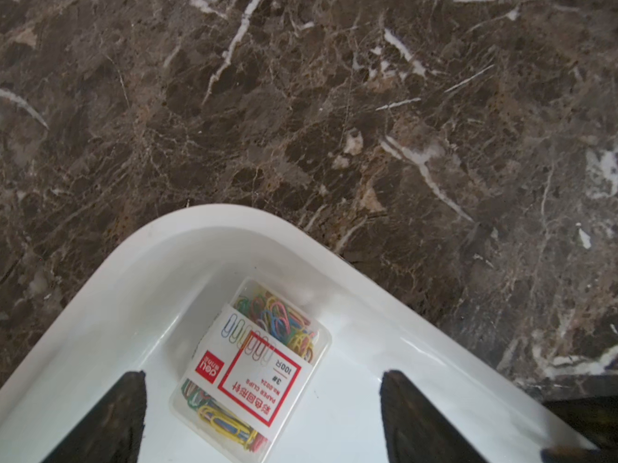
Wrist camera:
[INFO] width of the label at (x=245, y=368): 2.0 in.
